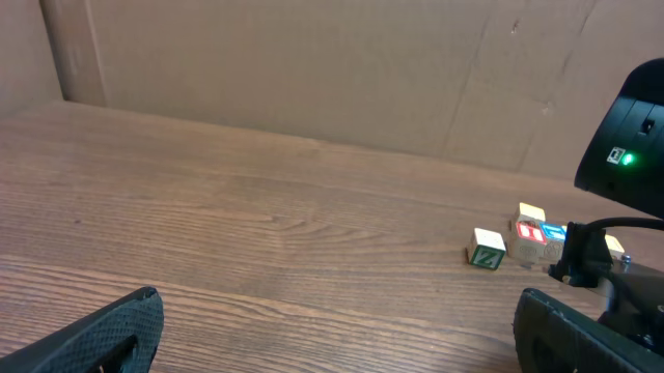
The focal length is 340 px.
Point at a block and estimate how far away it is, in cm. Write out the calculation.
Position in the image: (485, 248)
Edges: (482, 267), (490, 231)
Apparent span = √((490 − 482)² + (267 − 231)²) = 37 px
Physical span ≈ 4.0 cm
Depth = focal length × physical span ÷ apparent span = 340 × 4.0 ÷ 37 = 36.8 cm
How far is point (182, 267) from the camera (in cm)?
31.6
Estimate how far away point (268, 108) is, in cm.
60.4
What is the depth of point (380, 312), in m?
0.303
